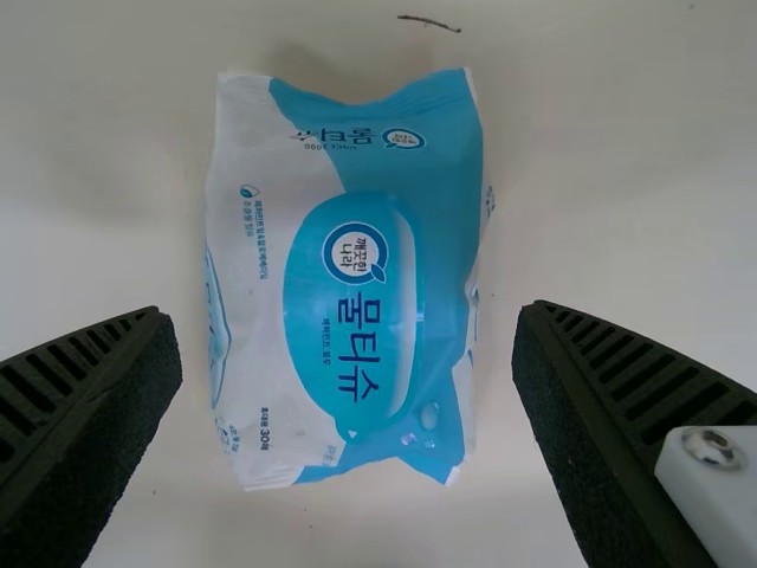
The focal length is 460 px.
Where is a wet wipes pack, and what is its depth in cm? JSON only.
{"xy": [348, 212], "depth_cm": 12.0}
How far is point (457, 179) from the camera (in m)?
0.127
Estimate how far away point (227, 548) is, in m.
0.207
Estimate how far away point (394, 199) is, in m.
0.122
